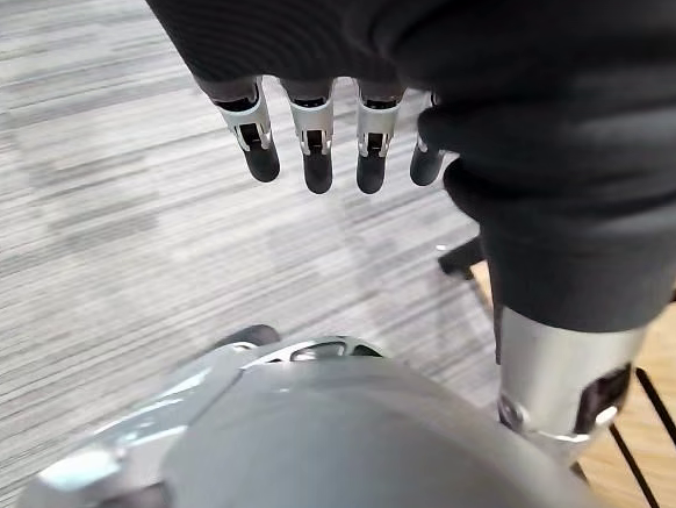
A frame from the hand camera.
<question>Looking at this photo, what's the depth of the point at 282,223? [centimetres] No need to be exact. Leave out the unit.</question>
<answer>67</answer>
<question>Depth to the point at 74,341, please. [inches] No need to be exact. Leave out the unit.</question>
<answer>22</answer>
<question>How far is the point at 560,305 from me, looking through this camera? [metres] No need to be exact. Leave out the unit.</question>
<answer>0.07</answer>
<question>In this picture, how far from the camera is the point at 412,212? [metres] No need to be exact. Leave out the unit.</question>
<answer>0.74</answer>
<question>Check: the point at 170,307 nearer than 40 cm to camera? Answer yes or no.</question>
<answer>No.</answer>
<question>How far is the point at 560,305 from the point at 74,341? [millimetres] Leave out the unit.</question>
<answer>673</answer>
